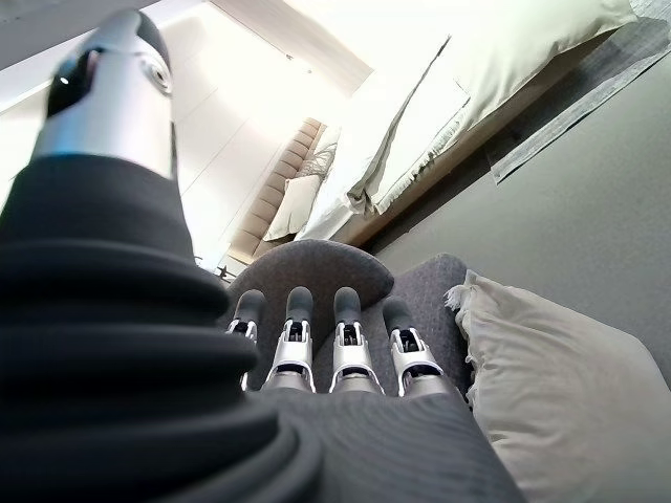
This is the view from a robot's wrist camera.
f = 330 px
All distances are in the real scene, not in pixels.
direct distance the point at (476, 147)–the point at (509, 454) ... 128 cm.
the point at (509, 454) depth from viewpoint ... 46 cm.
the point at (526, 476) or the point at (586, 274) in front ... The point at (526, 476).
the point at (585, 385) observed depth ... 49 cm.
